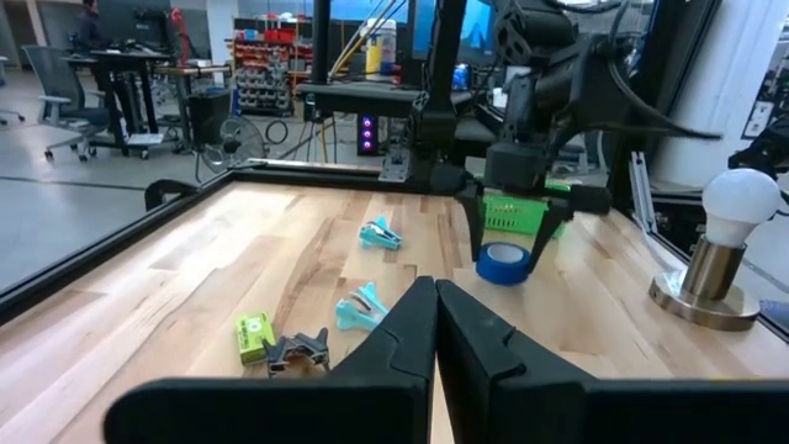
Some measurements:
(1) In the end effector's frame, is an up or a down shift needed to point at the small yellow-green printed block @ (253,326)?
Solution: down
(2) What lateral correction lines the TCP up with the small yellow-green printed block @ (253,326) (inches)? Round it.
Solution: 5 in left
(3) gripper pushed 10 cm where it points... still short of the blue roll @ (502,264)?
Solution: yes
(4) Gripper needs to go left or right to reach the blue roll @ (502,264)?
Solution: right
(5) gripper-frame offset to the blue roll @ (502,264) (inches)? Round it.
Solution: 4 in right, 6 in down, 12 in forward
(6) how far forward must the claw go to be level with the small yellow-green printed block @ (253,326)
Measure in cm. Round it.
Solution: 20 cm
